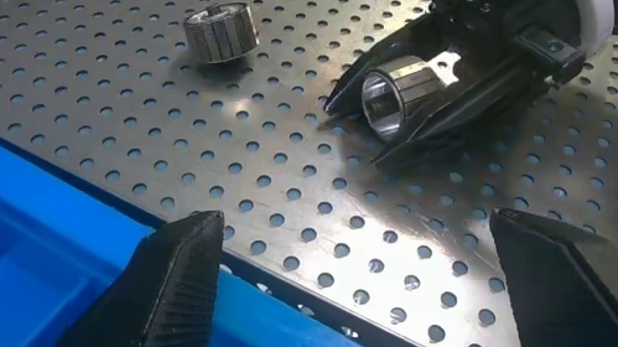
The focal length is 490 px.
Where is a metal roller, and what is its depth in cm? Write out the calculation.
Pixel: (222, 32)
Edges: (187, 42), (253, 23)
Span in pixels = √((253 − 187)² + (42 − 23)²) = 69 px
Physical span ≈ 3.8 cm
Distance = focal length × physical span ÷ span in pixels = 490 × 3.8 ÷ 69 = 27.0 cm
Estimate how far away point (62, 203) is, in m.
0.13
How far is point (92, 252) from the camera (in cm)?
12.5
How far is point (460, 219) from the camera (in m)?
0.21
